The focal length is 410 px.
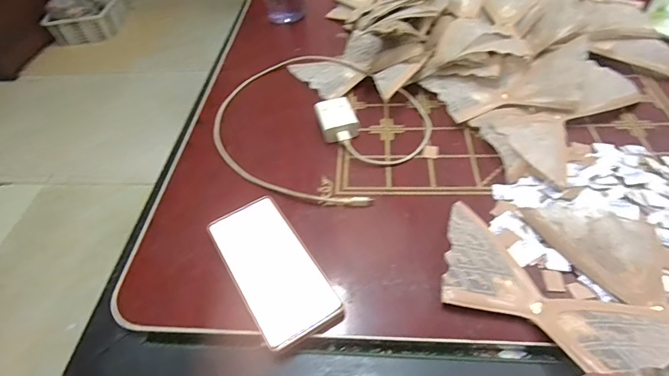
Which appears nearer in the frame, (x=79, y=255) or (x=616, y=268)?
(x=616, y=268)

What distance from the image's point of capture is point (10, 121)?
77.18 inches

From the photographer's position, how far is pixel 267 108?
0.58 m

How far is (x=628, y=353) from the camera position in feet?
1.03

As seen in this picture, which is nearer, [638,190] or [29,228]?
[638,190]

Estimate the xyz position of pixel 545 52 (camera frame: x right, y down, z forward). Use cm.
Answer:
(30.4, -19.5, 58.6)

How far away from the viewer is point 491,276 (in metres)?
0.38

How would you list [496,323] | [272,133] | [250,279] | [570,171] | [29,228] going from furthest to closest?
[29,228], [272,133], [570,171], [250,279], [496,323]

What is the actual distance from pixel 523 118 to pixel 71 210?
68.32 inches

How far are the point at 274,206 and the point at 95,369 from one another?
22.9 centimetres

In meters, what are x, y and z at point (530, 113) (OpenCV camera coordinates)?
(0.262, -0.100, 0.542)

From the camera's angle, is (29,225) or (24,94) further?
(24,94)

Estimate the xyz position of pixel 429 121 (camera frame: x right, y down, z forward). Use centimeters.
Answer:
(13.0, -9.1, 55.4)

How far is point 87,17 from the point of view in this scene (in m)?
2.29

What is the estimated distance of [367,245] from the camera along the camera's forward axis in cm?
42.7

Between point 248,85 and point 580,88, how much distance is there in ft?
1.52

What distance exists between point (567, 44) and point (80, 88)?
230.3 cm

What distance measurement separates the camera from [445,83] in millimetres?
566

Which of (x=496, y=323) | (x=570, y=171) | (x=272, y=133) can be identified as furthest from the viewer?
(x=272, y=133)

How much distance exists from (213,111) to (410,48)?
0.30 metres

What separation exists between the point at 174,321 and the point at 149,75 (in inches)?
88.21

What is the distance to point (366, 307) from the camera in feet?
1.25

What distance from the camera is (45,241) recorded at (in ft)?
5.10
